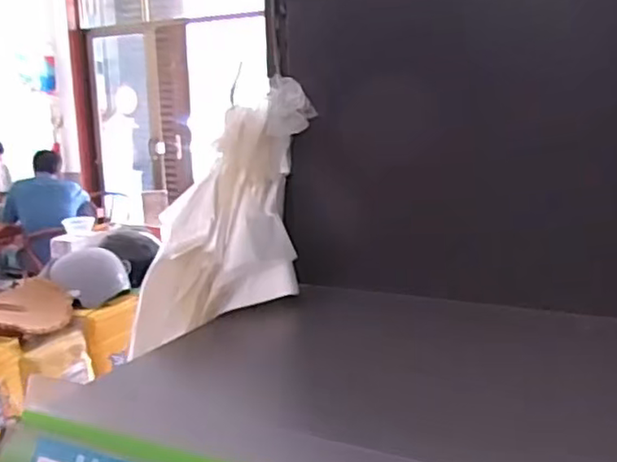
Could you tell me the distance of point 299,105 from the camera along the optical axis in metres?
0.456

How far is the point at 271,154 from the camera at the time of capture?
0.466m

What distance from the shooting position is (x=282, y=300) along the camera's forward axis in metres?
0.437

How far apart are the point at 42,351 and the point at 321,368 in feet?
4.492

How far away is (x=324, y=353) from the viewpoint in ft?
1.463

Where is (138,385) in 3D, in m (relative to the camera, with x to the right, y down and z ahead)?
(-0.091, 0.083, 0.345)

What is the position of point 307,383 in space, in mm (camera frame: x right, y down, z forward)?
(-1, 103, 436)

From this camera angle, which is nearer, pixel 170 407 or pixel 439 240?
pixel 170 407

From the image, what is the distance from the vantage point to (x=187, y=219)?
421 mm

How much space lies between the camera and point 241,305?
41.7 centimetres

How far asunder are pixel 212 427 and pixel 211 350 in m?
0.045

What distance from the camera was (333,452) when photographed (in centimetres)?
43.0

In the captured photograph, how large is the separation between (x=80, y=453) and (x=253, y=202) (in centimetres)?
23.2

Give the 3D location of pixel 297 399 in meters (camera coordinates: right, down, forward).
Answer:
(-0.007, 0.113, 0.430)

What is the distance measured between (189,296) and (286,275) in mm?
67

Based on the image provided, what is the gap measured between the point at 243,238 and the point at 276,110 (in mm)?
99

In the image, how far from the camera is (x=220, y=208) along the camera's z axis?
43.7 cm

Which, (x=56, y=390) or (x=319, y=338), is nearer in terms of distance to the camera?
(x=56, y=390)

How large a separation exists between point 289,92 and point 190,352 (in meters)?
0.194

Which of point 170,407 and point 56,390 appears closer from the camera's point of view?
point 56,390

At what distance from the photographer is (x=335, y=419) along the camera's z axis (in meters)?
0.438

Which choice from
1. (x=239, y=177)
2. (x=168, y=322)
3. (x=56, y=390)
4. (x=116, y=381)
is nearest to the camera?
(x=56, y=390)

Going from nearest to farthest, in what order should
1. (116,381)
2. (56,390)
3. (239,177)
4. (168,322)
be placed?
(56,390), (116,381), (168,322), (239,177)
